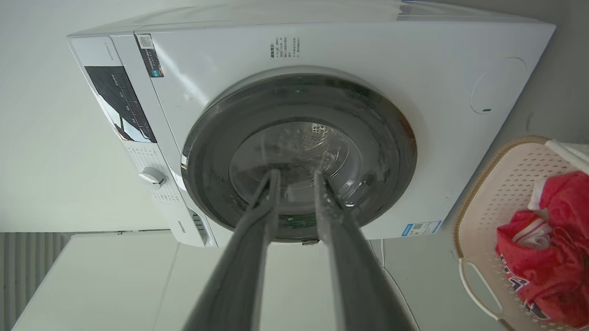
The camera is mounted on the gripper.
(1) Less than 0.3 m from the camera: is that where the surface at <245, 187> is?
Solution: no
